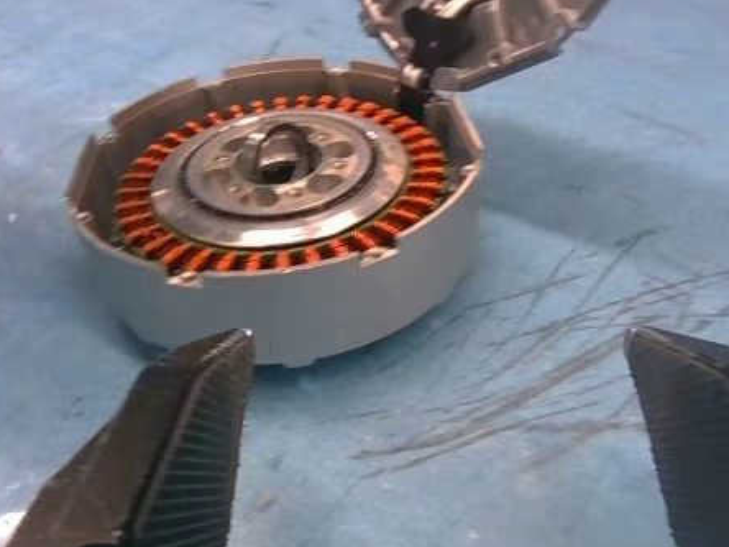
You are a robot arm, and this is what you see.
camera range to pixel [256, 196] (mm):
149
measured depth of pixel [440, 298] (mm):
143
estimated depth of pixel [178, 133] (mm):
179
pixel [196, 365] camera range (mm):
83
